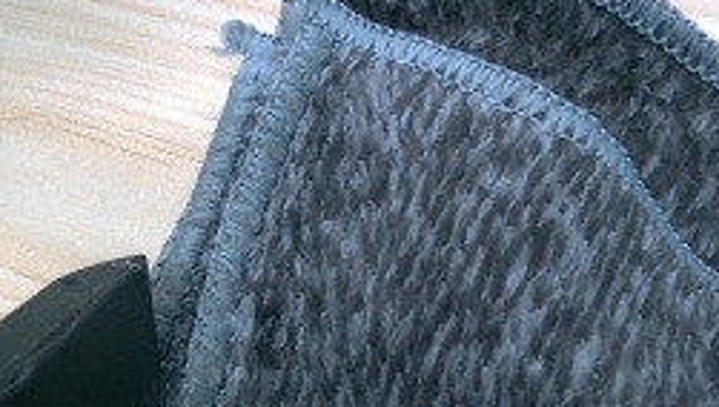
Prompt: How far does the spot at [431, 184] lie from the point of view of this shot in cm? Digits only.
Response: 8.2

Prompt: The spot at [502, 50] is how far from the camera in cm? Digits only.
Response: 8.5

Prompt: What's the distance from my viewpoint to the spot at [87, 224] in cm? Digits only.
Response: 11.9

